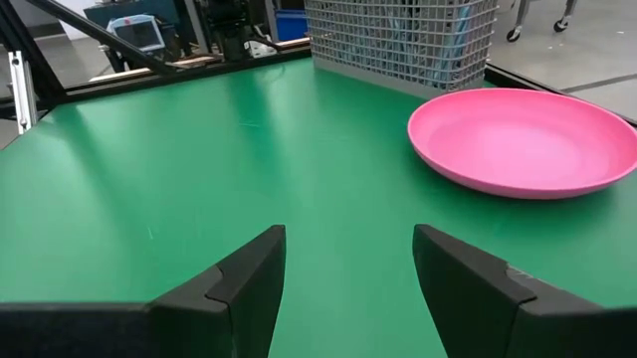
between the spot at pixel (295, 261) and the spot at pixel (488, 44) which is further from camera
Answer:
The spot at pixel (488, 44).
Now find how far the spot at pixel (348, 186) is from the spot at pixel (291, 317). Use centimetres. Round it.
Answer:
14 cm.
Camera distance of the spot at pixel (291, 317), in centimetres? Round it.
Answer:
21 cm.
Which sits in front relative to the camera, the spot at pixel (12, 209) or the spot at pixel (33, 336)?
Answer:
The spot at pixel (33, 336).
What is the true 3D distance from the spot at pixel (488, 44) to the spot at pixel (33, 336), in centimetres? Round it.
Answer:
50 cm.
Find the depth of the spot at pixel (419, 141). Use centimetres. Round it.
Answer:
33 cm.
